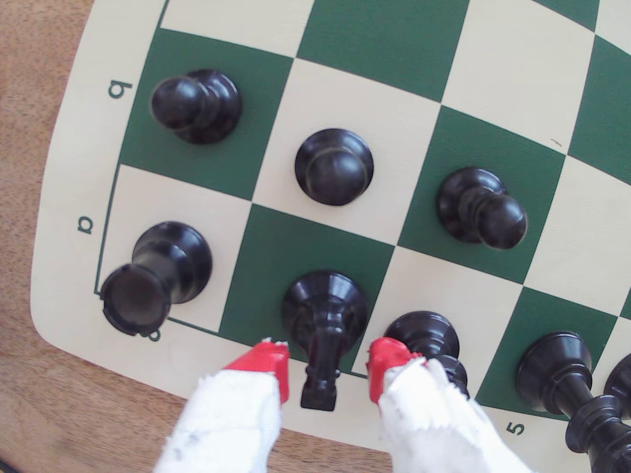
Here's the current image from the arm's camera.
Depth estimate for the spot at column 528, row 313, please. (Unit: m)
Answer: The distance from the camera to the spot at column 528, row 313 is 0.134 metres.
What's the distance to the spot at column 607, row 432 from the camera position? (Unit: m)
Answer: The spot at column 607, row 432 has a depth from the camera of 0.097 metres.
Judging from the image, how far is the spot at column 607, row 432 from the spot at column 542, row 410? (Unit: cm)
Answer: The real-world distance between the spot at column 607, row 432 and the spot at column 542, row 410 is approximately 3.8 centimetres.
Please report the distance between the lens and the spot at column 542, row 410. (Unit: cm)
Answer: The camera sees the spot at column 542, row 410 at a depth of 13.4 centimetres.
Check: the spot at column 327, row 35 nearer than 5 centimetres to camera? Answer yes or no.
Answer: no
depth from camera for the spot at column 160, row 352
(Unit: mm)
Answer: The z-distance from the camera to the spot at column 160, row 352 is 138 millimetres.
